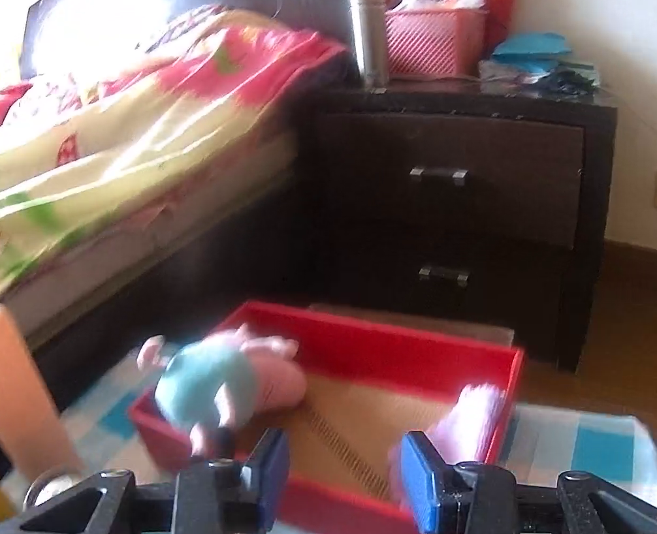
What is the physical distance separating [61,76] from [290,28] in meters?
0.631

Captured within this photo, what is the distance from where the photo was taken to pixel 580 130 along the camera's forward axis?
0.616 m

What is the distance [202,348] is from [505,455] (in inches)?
10.16

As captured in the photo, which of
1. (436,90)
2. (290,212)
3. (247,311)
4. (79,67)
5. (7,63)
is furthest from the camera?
(7,63)

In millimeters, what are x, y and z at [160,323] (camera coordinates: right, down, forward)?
(-233, 74, 644)

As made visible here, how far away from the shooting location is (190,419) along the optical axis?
32.5 centimetres

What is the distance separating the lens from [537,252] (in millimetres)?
737

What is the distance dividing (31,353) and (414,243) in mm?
631

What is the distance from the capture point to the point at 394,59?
89.2 cm

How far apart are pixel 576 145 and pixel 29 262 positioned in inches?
28.17

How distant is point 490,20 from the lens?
0.897 metres

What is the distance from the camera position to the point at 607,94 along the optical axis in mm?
726

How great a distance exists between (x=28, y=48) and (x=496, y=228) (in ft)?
6.511

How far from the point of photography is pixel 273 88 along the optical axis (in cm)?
78.7

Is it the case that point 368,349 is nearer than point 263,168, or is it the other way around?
point 368,349

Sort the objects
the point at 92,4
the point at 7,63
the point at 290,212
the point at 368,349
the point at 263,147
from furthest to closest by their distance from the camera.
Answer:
1. the point at 7,63
2. the point at 92,4
3. the point at 290,212
4. the point at 263,147
5. the point at 368,349

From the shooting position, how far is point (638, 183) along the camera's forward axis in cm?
93.5

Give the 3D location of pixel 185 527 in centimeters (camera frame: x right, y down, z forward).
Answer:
(-2.3, 4.1, 6.7)

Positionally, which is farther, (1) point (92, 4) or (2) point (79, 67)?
(1) point (92, 4)

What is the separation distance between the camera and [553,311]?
76.8 cm

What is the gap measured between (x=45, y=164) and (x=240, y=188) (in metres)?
0.330

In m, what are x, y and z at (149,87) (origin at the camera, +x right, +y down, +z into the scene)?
(-0.326, -0.337, 0.813)

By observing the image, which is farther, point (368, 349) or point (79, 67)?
point (79, 67)
